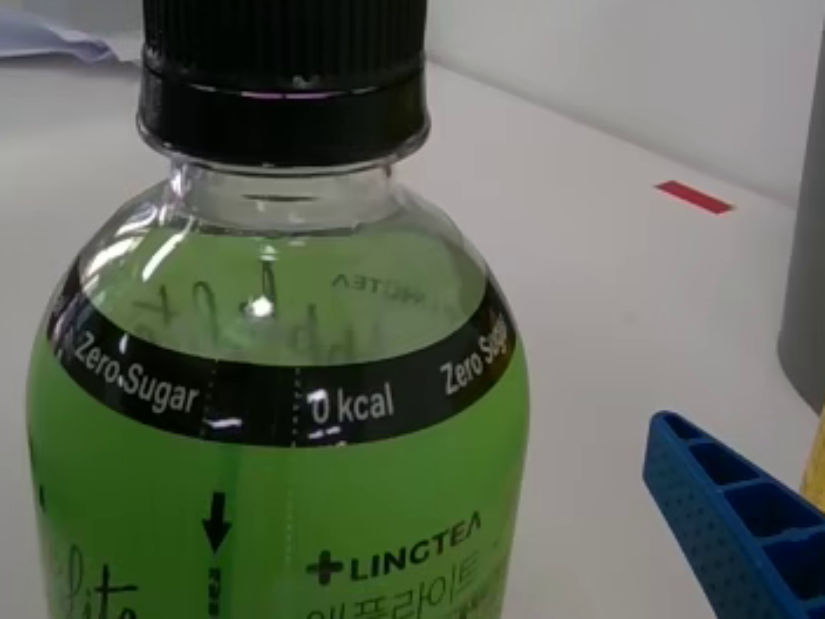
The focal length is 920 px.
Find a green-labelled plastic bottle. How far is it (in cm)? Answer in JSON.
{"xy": [287, 535], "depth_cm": 9.0}
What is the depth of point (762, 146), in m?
0.564
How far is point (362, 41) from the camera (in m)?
0.087
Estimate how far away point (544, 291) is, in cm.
44.1
